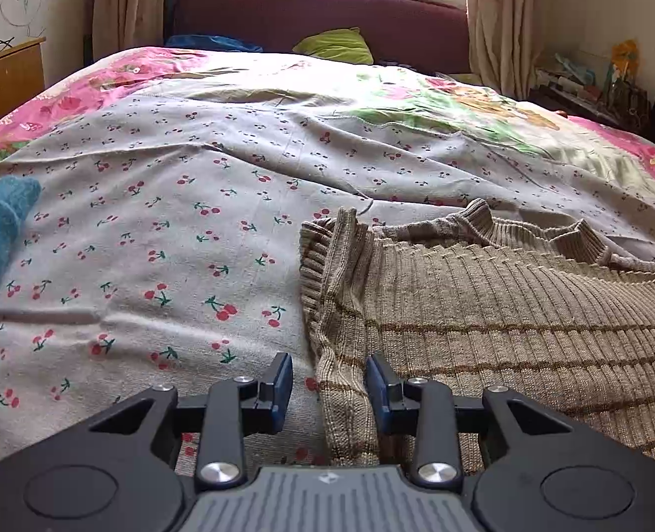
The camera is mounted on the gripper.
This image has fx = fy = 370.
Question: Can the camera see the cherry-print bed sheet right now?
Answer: yep

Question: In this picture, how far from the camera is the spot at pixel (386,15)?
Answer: 161.3 centimetres

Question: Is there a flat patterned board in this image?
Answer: nope

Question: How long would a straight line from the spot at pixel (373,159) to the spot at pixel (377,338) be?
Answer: 25.2 centimetres

